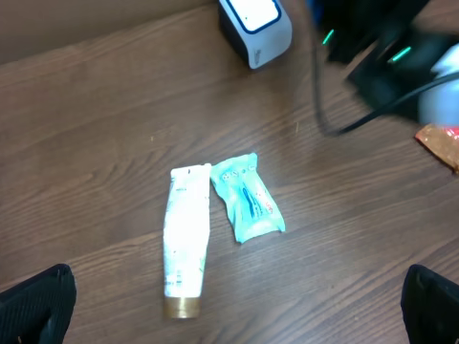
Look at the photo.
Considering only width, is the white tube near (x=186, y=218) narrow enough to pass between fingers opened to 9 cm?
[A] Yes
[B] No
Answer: [A] Yes
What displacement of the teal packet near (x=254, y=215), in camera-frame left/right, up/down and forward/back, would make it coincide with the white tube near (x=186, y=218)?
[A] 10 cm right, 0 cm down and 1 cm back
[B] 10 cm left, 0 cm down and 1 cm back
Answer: [B] 10 cm left, 0 cm down and 1 cm back
